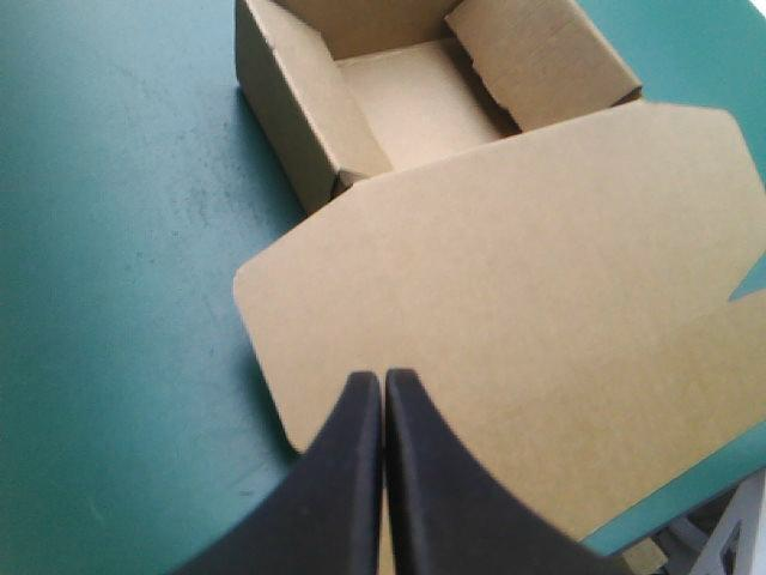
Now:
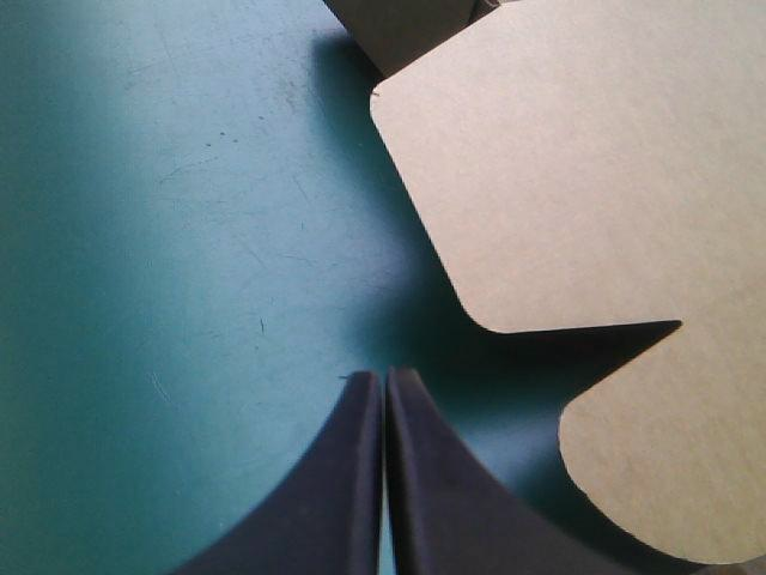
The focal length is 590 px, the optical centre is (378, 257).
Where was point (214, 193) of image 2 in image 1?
[134, 320]
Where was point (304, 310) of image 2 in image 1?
[211, 434]
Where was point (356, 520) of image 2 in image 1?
on the gripper
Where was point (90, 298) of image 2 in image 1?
[34, 436]
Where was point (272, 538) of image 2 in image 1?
on the gripper
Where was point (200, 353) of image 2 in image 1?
[127, 481]
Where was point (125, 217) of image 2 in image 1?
[57, 351]
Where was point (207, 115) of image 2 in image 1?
[125, 233]
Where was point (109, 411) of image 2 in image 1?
[59, 537]
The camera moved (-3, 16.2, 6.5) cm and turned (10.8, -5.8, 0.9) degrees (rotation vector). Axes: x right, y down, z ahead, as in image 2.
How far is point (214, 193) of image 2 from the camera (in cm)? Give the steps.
Match in image 1: (134, 320)
Lens distortion: small
Corrected for the turn = (134, 320) rotated by (-10.8, 5.8, -0.9) degrees = (195, 435)
Parallax in y = 435 - 193 = 242 px
Pixels from centre = 435 - 257 = 178 px
Depth = (focal length × move down - pixels from centre × move ahead) / parallax = (590 × 16.2 - 178 × 6.5) / 242 = (9558 - 1157) / 242 = 8401 / 242 = 34.7 cm
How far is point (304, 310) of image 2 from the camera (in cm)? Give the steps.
Match in image 1: (211, 434)
Lens distortion: small
Corrected for the turn = (211, 434) rotated by (-10.8, 5.8, -0.9) degrees = (267, 560)
Parallax in y = 560 - 310 = 250 px
Pixels from centre = 560 - 257 = 303 px
Depth = (focal length × move down - pixels from centre × move ahead) / parallax = (590 × 16.2 - 303 × 6.5) / 250 = (9558 - 1969.5) / 250 = 7588.5 / 250 = 30.4 cm
